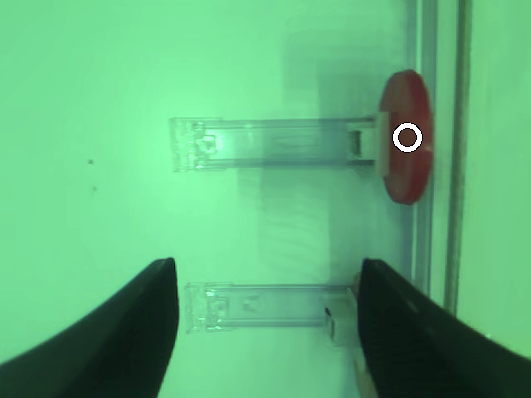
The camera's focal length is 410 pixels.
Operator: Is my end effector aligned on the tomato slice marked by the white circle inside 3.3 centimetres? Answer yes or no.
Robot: no
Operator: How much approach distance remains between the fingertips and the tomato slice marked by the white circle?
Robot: The tomato slice marked by the white circle: 11.5 centimetres.
